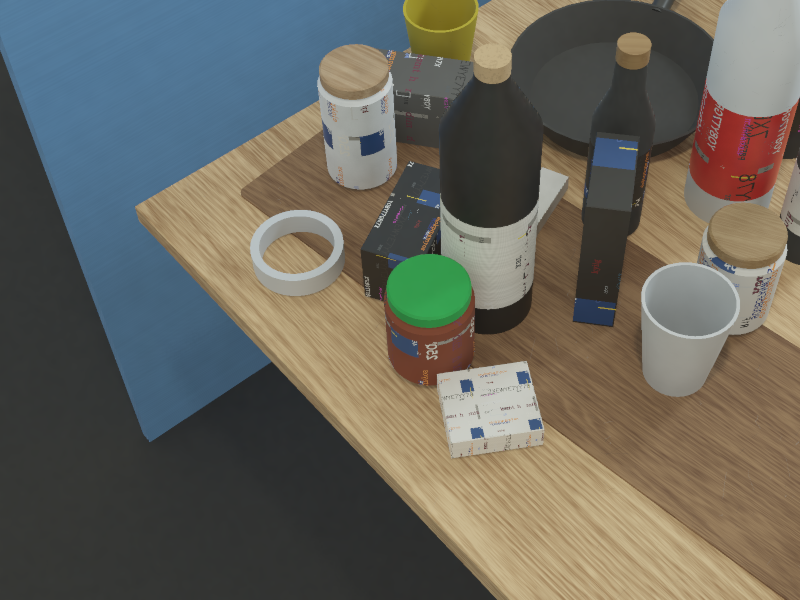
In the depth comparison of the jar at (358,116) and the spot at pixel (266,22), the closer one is the jar at (358,116).
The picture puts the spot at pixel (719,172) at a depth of 1.2 meters.
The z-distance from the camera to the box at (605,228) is 1.1 meters.
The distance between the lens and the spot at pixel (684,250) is 1.3 meters.
